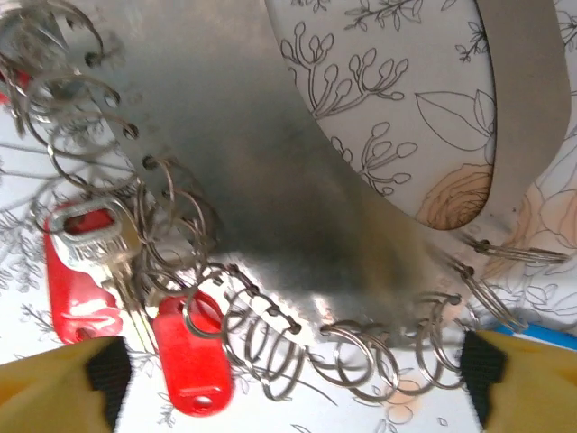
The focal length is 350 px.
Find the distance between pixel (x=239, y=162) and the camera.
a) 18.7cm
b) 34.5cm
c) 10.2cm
c

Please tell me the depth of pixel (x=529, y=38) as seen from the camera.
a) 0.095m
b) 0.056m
a

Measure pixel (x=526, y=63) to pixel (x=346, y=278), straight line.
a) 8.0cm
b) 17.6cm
a

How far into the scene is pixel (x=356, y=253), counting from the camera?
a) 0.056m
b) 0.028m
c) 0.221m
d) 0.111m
d

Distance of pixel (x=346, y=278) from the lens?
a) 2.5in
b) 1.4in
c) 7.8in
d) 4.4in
d

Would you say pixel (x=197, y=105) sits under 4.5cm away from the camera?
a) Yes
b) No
b

